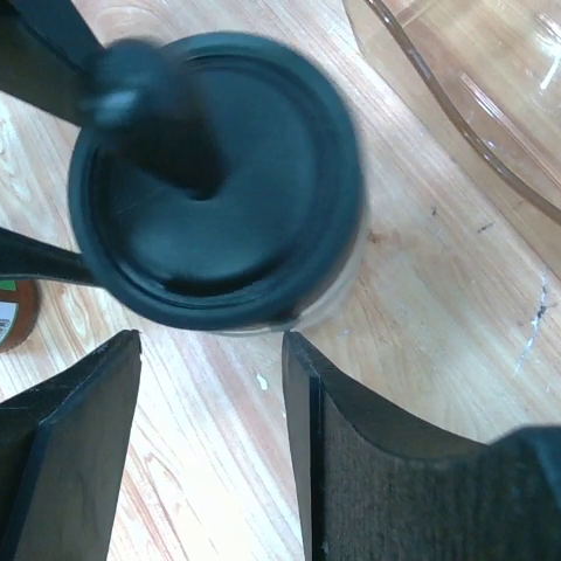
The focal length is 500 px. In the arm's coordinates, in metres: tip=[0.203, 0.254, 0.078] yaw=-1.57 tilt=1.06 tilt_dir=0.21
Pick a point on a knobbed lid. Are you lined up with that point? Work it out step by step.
Knobbed lid: at (217, 262)
Spot straight below the gripper: (267, 347)
Error right in the image ≈ 0.019 m, ignoring height (the point only appears left of the landing spot because of the viewpoint)
Error up in the image ≈ 0.016 m
Image right, in the arm's axes = (cos(yaw), sin(yaw)) = (cos(-1.57), sin(-1.57)) = (0.001, -1.000)
Image up, in the arm's axes = (-sin(yaw), cos(yaw)) = (1.000, 0.001)
Move = error right · image right + error up · image up = 0.019 · (0.001, -1.000) + 0.016 · (1.000, 0.001) = (0.016, -0.019) m
New position = tip + move = (0.203, 0.254) + (0.016, -0.019) = (0.219, 0.235) m
Distance to move = √(0.016² + (-0.019)²) = 0.025 m
Lined up (within 0.02 m)? 0.025 ≥ 0.02, so no
